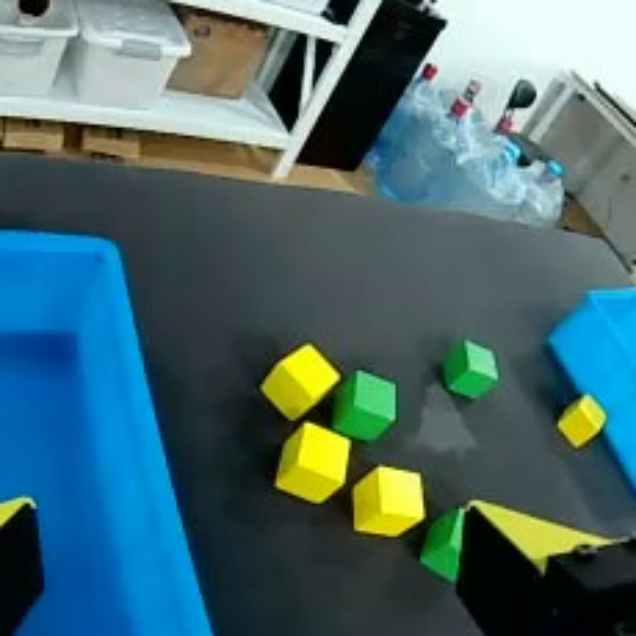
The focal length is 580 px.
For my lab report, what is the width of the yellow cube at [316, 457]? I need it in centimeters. 3.7 centimeters
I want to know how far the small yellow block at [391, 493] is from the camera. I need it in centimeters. 30.9 centimeters
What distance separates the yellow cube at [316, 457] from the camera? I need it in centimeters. 30.6 centimeters
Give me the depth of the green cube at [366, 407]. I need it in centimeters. 34.6 centimeters
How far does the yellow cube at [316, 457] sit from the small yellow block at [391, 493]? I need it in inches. 2.0 inches
